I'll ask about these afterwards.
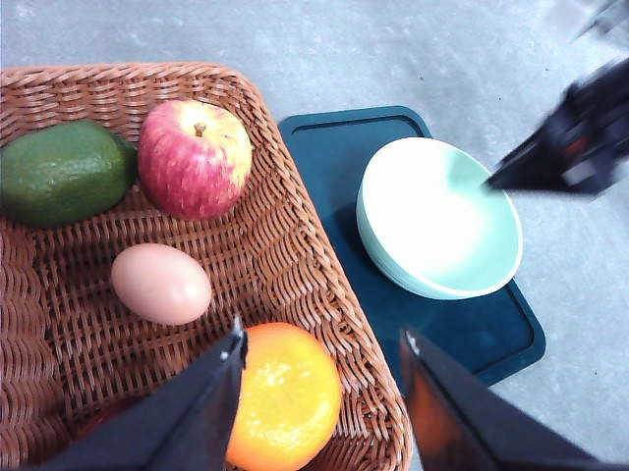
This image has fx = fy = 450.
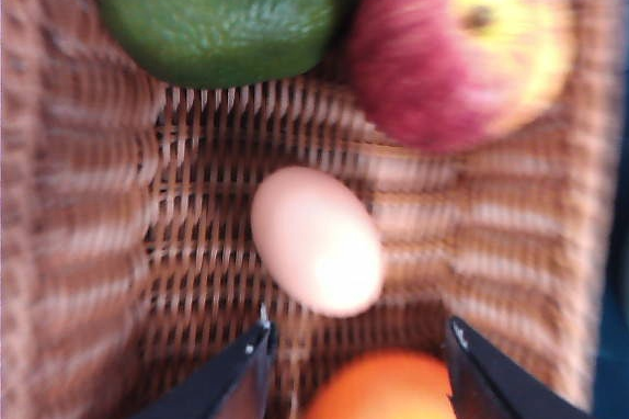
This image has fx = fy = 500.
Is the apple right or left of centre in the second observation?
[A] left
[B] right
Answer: B
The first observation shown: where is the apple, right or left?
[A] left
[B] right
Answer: A
